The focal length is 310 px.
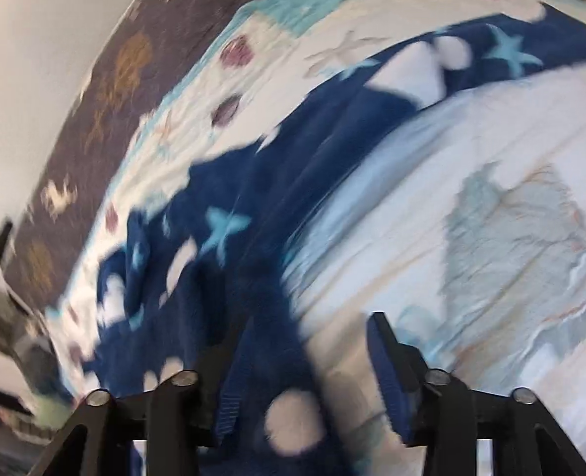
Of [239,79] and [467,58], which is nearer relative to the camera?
[467,58]

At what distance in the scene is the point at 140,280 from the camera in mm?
305

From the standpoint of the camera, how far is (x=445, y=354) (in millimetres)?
97

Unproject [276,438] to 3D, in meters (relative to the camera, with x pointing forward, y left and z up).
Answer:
(0.107, 0.008, -0.083)

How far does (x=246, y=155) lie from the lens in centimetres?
25.1

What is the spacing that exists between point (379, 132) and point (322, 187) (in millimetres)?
48

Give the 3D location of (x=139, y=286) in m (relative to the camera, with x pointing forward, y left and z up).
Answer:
(0.306, 0.171, -0.052)

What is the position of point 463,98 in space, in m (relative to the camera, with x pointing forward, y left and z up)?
(0.162, -0.109, 0.092)

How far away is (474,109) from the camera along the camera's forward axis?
15.1 centimetres

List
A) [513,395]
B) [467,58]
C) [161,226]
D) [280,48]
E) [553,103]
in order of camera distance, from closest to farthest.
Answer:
[513,395] < [553,103] < [467,58] < [161,226] < [280,48]

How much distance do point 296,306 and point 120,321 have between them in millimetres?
282

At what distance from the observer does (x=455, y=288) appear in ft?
0.354

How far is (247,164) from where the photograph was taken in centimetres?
23.8

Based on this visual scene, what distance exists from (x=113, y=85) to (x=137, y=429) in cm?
106.7

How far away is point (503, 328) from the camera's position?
0.088m

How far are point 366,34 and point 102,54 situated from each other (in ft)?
3.348

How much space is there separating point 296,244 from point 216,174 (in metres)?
0.121

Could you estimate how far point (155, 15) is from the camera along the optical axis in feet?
2.318

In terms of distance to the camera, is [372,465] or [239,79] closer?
[372,465]

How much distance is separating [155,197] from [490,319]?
689 mm

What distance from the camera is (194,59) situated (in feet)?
2.186

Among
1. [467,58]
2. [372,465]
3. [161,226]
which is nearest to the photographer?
[372,465]

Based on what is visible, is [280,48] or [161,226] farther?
[280,48]
